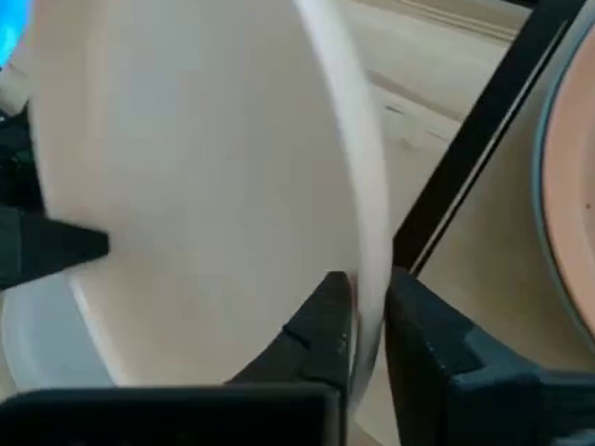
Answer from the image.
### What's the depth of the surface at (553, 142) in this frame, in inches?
6.4 in

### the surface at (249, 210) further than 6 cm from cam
yes

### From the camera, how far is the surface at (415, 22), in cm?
35.6 cm

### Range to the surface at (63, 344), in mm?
468 mm

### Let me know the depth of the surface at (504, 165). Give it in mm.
172 mm

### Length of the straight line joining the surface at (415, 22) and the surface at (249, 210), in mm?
282 mm

